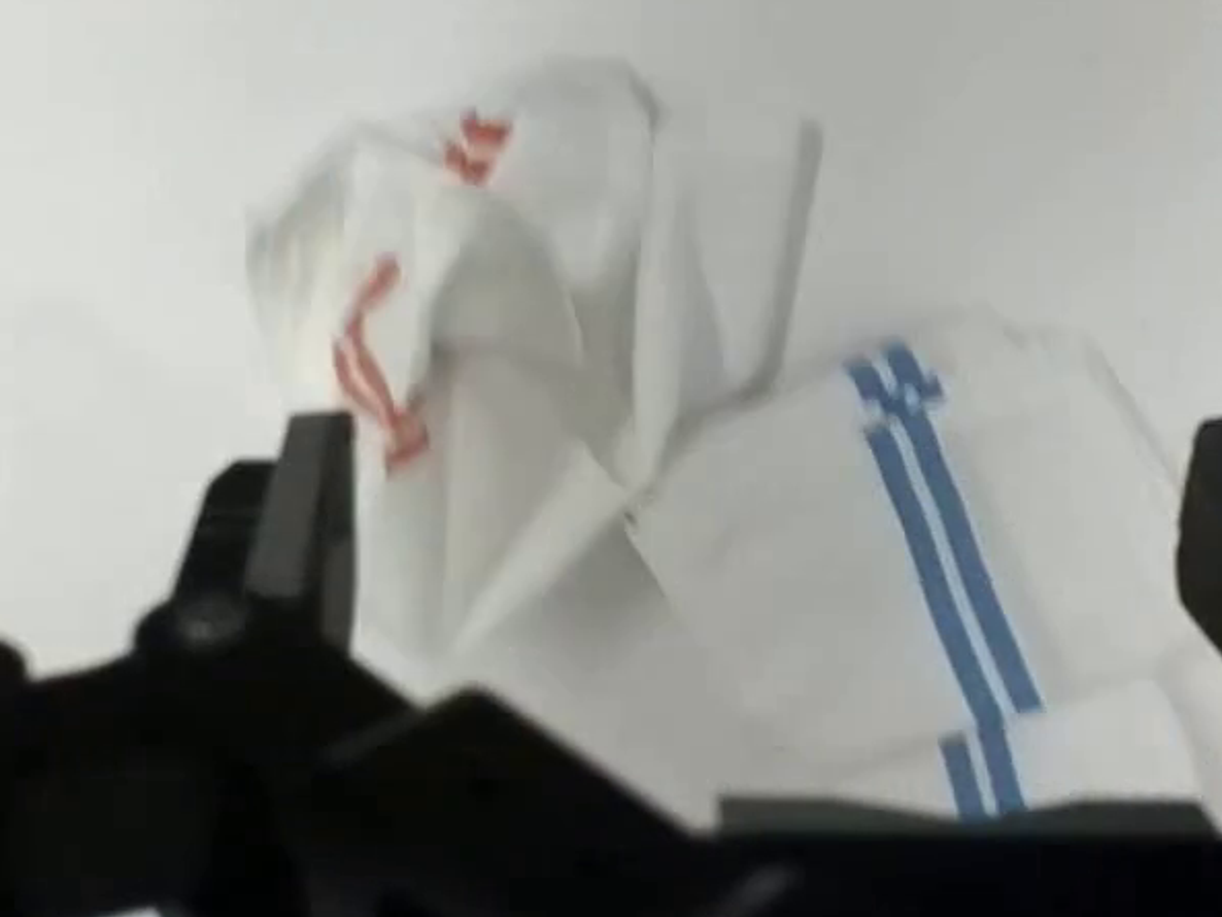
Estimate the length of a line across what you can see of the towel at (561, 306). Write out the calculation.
Physical span ≈ 16.8 cm
Endpoints: (488, 91), (629, 502)
Span in the image = √((629 - 488)² + (502 - 91)²) = 435 px
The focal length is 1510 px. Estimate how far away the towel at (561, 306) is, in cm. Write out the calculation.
Depth = focal length × physical span / span in the image = 1510 × 16.8 / 435 = 58.3 cm
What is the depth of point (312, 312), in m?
0.59
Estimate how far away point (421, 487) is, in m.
0.58
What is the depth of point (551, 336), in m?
0.57
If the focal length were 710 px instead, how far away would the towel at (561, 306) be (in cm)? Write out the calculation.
Depth = focal length × physical span / span in the image = 710 × 16.8 / 435 = 27.4 cm
